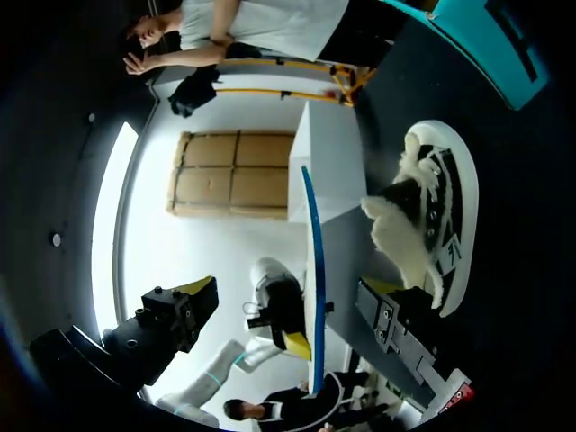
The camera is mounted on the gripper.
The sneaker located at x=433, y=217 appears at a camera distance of 14.1 cm.
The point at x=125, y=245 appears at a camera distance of 142.4 cm.
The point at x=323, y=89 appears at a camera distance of 182.2 cm.
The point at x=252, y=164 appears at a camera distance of 156.2 cm.
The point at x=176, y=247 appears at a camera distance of 148.6 cm.
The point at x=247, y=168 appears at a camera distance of 155.1 cm.
